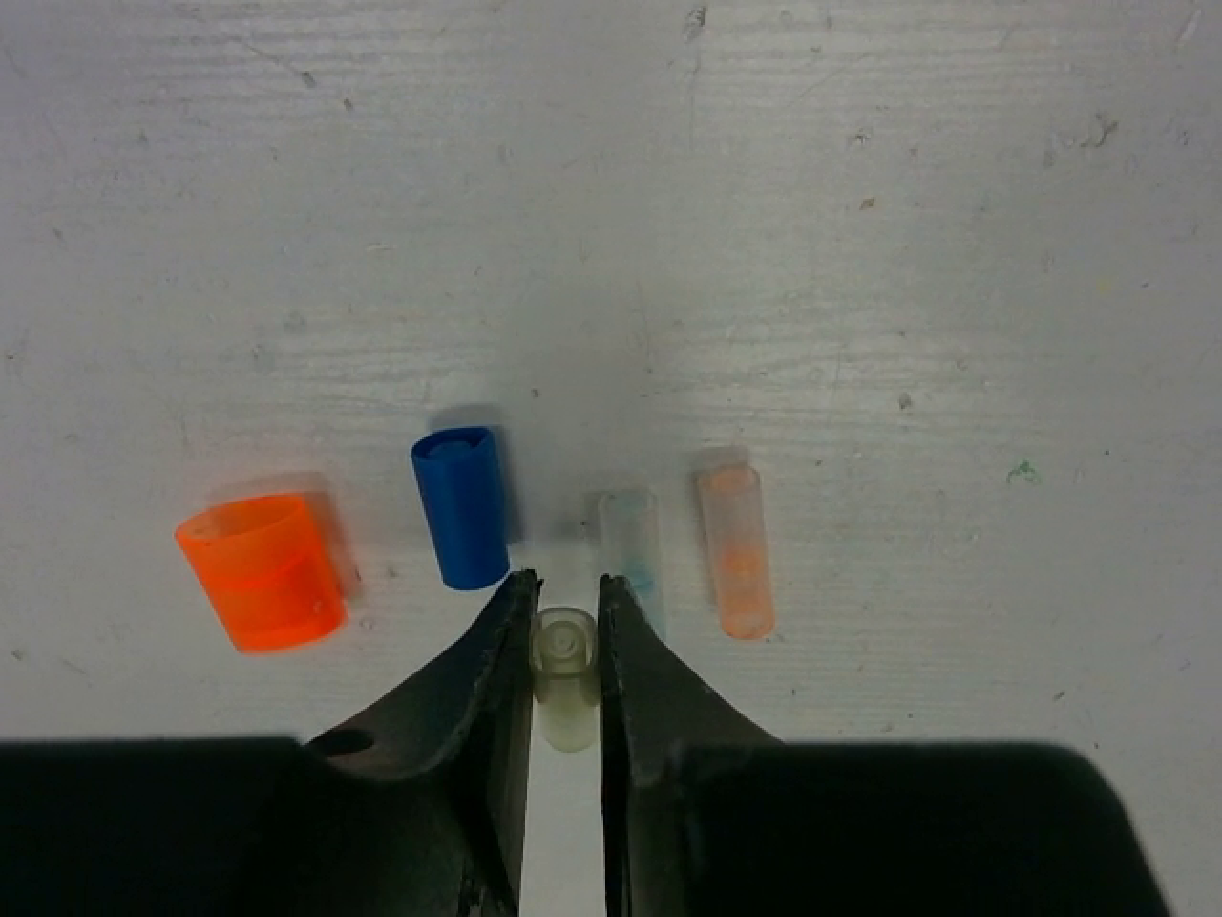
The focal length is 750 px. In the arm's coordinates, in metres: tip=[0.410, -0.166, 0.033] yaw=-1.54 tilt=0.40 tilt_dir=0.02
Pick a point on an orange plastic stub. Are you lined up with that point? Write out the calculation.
Orange plastic stub: pixel (256, 553)
Spot straight below the gripper: (581, 587)
Error right in the picture ≈ -0.066 m
Error up in the picture ≈ 0.004 m
Picture right, in the arm's axes = (cos(yaw), sin(yaw)) = (cos(-1.54), sin(-1.54)) = (0.031, -1.000)
Picture up, in the arm's axes = (-sin(yaw), cos(yaw)) = (1.000, 0.031)
Move = error right * picture right + error up * picture up = -0.066 * (0.031, -1.000) + 0.004 * (1.000, 0.031) = (0.002, 0.066) m
New position = tip + move = (0.410, -0.166) + (0.002, 0.066) = (0.412, -0.100) m
Distance to move = sqrt(0.002^2 + 0.066^2) = 0.066 m
Lined up (within 0.02 m)? 0.066 >= 0.02, so no
